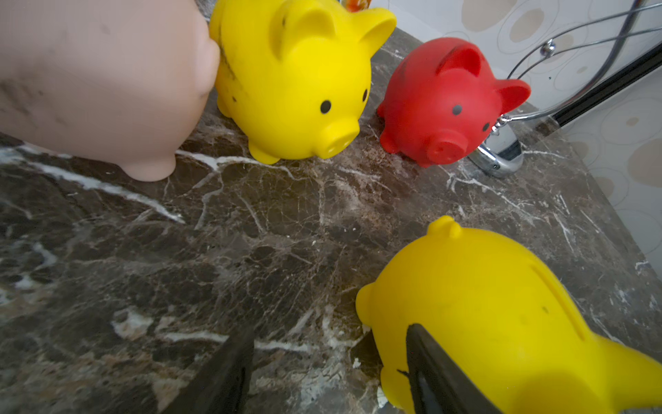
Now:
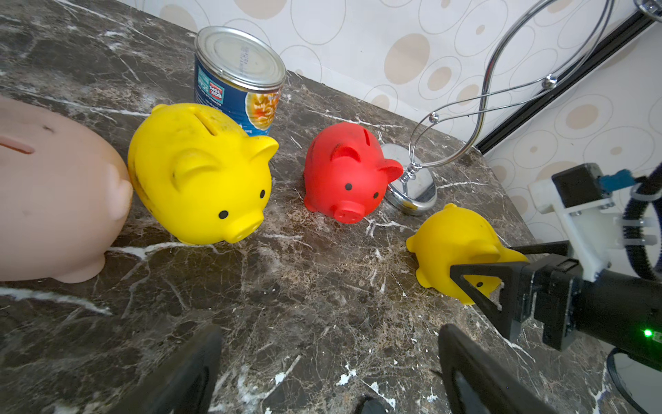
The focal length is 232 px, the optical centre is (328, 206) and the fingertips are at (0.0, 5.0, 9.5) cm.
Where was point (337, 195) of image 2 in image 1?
[437, 122]
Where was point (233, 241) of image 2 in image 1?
[320, 159]
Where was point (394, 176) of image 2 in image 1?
[511, 104]
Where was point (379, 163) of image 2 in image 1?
[496, 82]
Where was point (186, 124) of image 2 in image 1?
out of view
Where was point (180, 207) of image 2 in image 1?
[277, 87]
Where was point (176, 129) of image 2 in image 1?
out of view
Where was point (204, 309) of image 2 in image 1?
[283, 236]
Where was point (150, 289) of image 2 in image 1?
[224, 203]
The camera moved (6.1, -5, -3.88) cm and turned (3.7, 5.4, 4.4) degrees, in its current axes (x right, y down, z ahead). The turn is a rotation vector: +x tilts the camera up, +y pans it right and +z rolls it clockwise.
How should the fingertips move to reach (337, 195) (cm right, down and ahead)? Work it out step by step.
In image 1: (437, 122)
Lens distortion: small
Corrected for the turn = (437, 122) rotated by (-3.7, -5.4, -4.4) degrees = (404, 135)
Disparity in x = 404 - 337 = 67 px
Pixels from centre = 404 - 328 = 76 px
Depth = (focal length * move right - pixels from centre * move ahead) / disparity = (232 * 6.1 - 76 * (-3.88)) / 67 = (1415.2 - (-294.88)) / 67 = 1710.08 / 67 = 25.5 cm
Right of the camera = (x - centre x) * depth / focal length = (337 - 328) * 25.5 / 232 = 1.0 cm
Down from the camera = (y - centre y) * depth / focal length = (195 - 206) * 25.5 / 232 = -1.2 cm
Offset = (right, down, depth) - fingertips = (1.0, -1.2, 25.5) - (0.0, 5.0, 9.5) = (1.0, -6.2, 16.0) cm
Between the fingers? no
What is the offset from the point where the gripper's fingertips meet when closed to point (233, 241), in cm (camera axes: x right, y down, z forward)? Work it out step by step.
In image 1: (320, 159)
Lens distortion: small
Corrected for the turn = (320, 159) rotated by (-3.7, -5.4, -4.4) degrees = (295, 176)
Disparity in y = 176 - 241 = -65 px
Pixels from centre = 176 - 206 = -30 px
Depth = (focal length * move down - pixels from centre * move ahead) / disparity = (232 * (-5) - (-30) * (-3.88)) / (-65) = (-1160 - 116.4) / (-65) = -1276.4 / (-65) = 19.6 cm
Right of the camera: about -8.0 cm
Down from the camera: about 2.8 cm
Offset = (right, down, depth) - fingertips = (-8.0, 2.8, 19.6) - (0.0, 5.0, 9.5) = (-8.0, -2.2, 10.1) cm
Between the fingers? no
